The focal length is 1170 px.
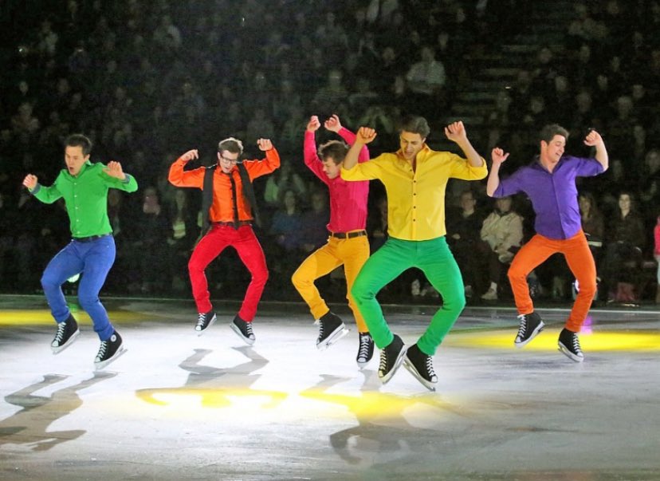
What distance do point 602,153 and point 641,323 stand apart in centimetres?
387

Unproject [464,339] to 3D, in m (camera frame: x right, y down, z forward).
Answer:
(1.29, 0.95, 11.27)

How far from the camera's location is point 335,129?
29.1 feet

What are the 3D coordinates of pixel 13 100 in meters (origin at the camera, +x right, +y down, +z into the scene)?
(-5.20, -2.30, 19.31)

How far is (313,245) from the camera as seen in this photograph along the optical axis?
1581cm

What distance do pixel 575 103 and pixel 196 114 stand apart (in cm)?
581

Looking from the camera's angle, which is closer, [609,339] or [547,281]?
[609,339]

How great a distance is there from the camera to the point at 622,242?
1484 cm

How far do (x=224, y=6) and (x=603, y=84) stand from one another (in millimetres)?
6943

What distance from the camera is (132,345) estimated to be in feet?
35.3

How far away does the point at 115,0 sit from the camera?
20516mm

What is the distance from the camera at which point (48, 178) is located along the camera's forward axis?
18000mm

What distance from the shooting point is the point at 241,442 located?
6312 mm

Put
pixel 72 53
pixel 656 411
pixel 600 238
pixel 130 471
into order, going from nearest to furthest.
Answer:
pixel 130 471, pixel 656 411, pixel 600 238, pixel 72 53

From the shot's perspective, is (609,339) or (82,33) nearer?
(609,339)

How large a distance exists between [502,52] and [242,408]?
1243 centimetres

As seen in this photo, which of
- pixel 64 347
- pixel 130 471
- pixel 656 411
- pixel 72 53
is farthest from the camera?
pixel 72 53

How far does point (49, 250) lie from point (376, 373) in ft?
30.3

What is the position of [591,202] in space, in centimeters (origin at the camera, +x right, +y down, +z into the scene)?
(332, -49, 1491)

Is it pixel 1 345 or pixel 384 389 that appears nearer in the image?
pixel 384 389

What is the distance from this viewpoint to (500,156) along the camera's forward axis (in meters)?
8.66

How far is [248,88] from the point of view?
18.5m

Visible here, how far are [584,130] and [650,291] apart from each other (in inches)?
91.8
